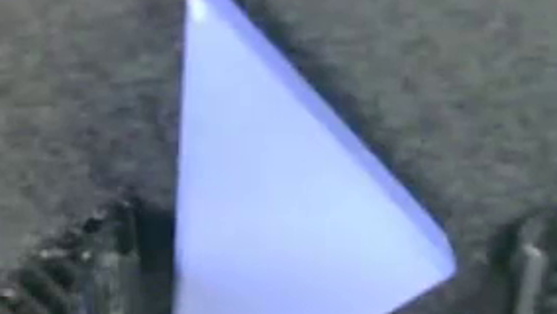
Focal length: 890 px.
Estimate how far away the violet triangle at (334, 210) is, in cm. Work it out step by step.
True size ≈ 3.2 cm
Edge pixels: (175, 203), (429, 215)
Size in pixels = √((429 - 175)² + (215 - 203)²) = 254 px
Distance from the camera = focal length × true size / size in pixels = 890 × 3.2 / 254 = 11.2 cm
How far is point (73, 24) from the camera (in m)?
0.106
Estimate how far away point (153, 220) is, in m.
0.117
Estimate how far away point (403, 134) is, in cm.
11.0
